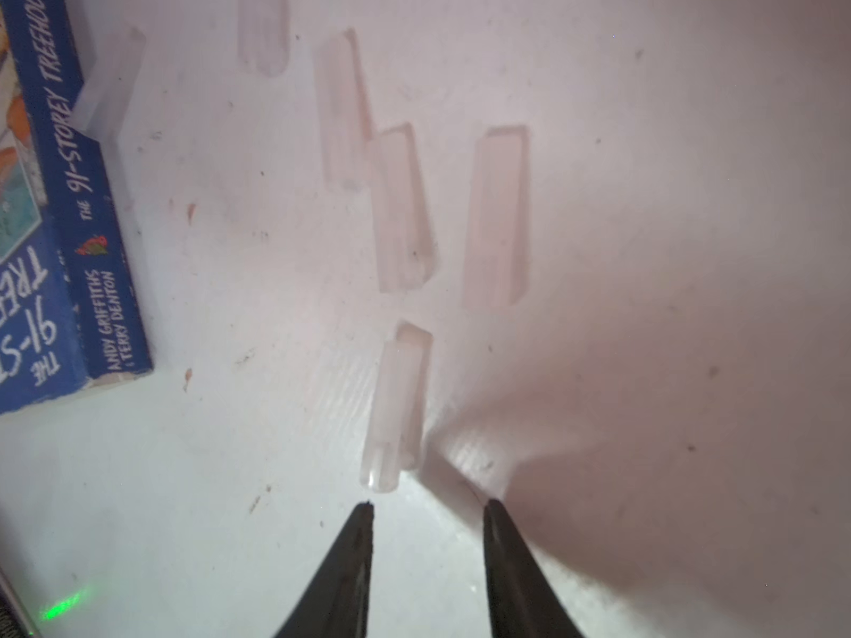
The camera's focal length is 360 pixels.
Looking at the image, is the blue book situated on the gripper's left or right?
left
Along the gripper's forward direction, how far do the fingertips have left to the blue book in millimeters? Digits only.
65
In image space from the wrist cam, does the gripper go up or down toward the blue book?
up
